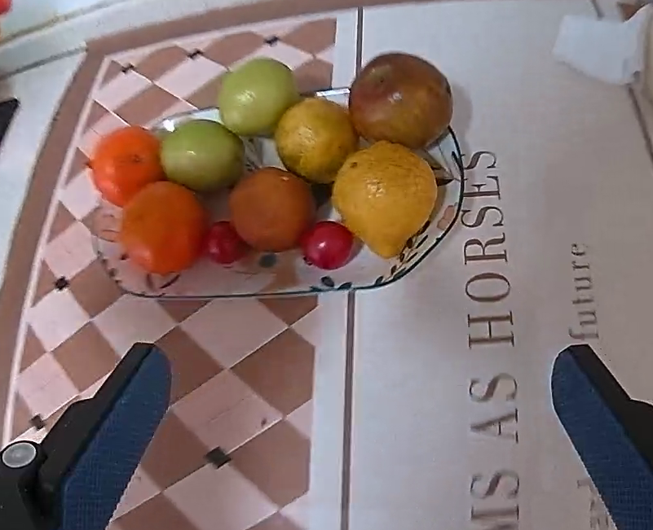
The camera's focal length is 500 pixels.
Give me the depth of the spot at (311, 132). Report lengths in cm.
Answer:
Its depth is about 31.1 centimetres.
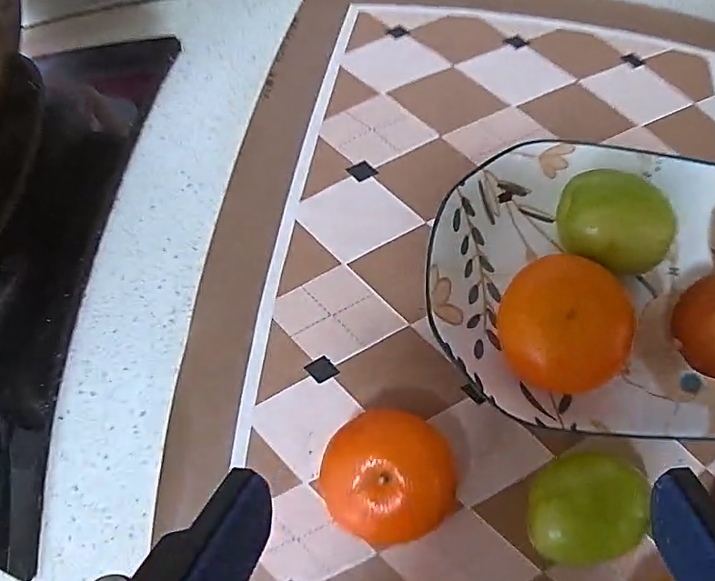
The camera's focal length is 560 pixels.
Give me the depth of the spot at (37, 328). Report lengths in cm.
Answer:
Its depth is about 32.8 centimetres.
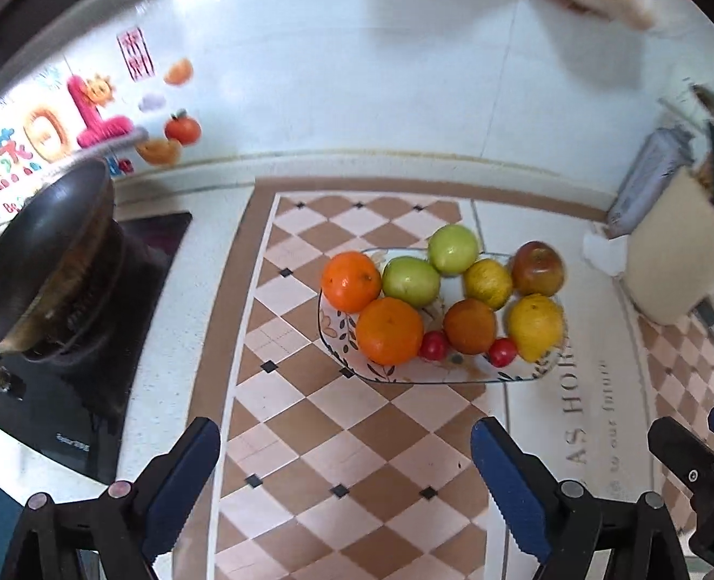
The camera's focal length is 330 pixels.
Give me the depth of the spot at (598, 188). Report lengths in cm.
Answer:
Its depth is about 44.8 centimetres.
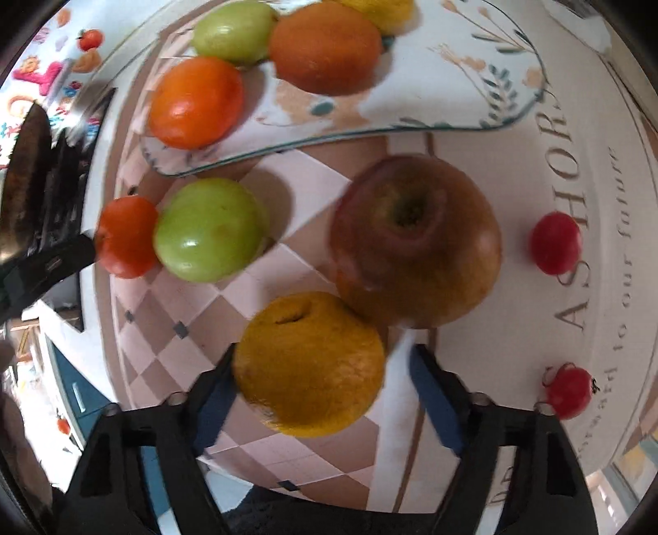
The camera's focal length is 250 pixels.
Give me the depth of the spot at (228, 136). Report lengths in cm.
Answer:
Its depth is about 13.2 centimetres.
